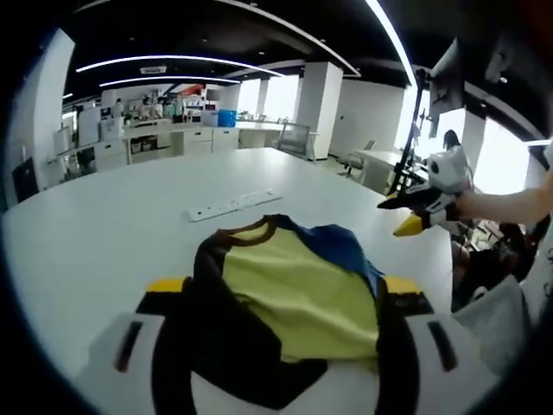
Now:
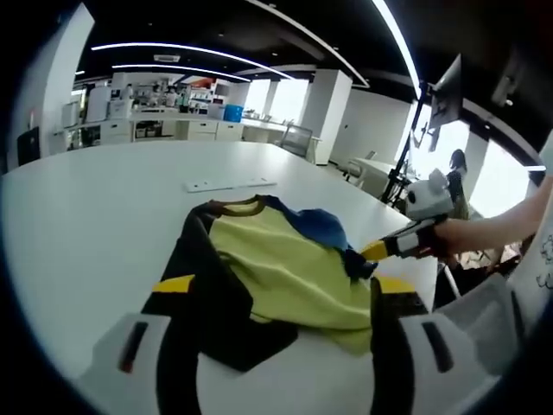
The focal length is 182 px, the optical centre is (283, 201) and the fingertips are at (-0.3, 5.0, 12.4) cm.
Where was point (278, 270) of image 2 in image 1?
[302, 308]
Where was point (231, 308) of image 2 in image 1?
[260, 353]
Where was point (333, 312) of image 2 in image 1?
[361, 344]
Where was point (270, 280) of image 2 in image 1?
[295, 320]
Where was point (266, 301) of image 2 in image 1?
[295, 341]
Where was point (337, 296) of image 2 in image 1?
[363, 324]
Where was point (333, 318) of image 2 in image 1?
[362, 350]
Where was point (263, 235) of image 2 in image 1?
[279, 266]
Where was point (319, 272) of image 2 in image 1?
[343, 301]
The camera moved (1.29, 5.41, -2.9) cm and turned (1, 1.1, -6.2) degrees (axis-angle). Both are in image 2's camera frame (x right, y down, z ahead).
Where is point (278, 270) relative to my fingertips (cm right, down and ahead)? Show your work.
Match in image 1: (302, 308)
Lens distortion: too large to triangulate
Depth by eye ~ 23.2 cm
Right of the camera ~ -0.7 cm
Down from the camera ~ 9.2 cm
Offset = (right, down, depth) - fingertips = (-0.7, 9.2, 23.2) - (-0.3, 5.0, 12.4) = (-0.4, 4.2, 10.8) cm
Between the fingers? no
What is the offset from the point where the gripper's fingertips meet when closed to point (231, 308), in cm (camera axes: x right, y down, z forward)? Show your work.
Match in image 1: (260, 353)
Lens distortion: too large to triangulate
Depth by eye ~ 18.5 cm
Right of the camera ~ -6.3 cm
Down from the camera ~ 12.8 cm
Offset = (right, down, depth) - fingertips = (-6.3, 12.8, 18.5) - (-0.3, 5.0, 12.4) = (-6.0, 7.8, 6.1) cm
Between the fingers? no
